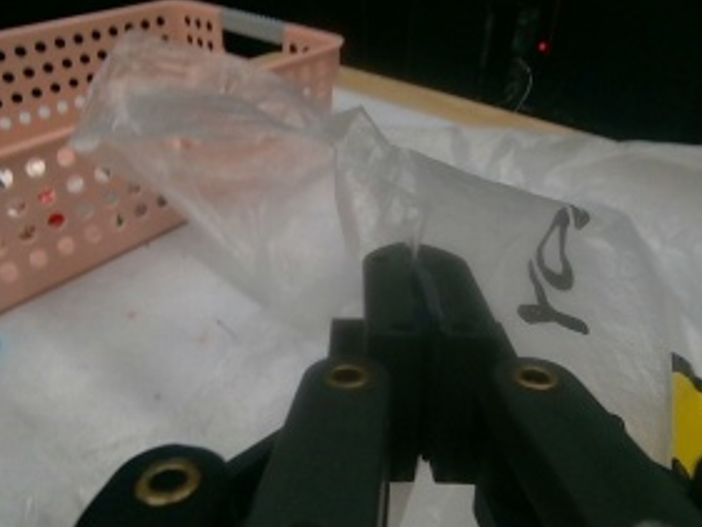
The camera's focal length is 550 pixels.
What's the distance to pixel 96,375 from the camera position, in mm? Estimated at 246 millimeters.
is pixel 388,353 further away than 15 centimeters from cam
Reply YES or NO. NO
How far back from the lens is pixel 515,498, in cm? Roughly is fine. Estimated at 7 centimeters.
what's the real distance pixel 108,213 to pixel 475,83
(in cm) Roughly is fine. That's roughly 162 centimeters.
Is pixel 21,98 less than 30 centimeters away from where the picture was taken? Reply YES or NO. NO
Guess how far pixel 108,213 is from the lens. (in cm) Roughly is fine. I'd say 30 centimeters.
